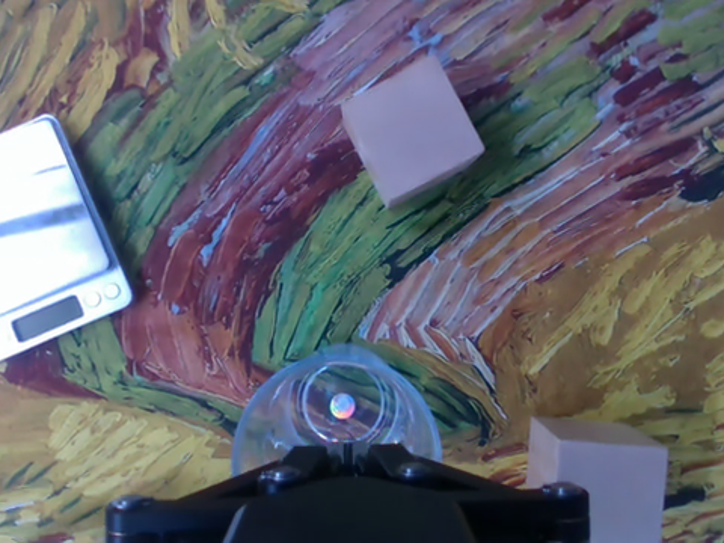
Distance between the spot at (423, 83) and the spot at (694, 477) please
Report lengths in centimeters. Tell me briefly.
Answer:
Looks like 29 centimeters.
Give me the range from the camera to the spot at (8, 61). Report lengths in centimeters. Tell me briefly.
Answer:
I'd say 42 centimeters.
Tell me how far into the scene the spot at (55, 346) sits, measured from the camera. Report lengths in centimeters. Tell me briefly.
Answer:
About 42 centimeters.
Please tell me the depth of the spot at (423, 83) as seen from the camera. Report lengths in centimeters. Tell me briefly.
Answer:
Roughly 36 centimeters.
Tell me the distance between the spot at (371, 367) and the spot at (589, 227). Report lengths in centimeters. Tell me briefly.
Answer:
I'd say 16 centimeters.
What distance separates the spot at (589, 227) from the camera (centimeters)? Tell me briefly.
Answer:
The depth is 42 centimeters.
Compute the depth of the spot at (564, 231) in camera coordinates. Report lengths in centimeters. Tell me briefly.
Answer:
Its depth is about 42 centimeters.
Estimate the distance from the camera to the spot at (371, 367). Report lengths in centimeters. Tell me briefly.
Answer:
Close to 42 centimeters.
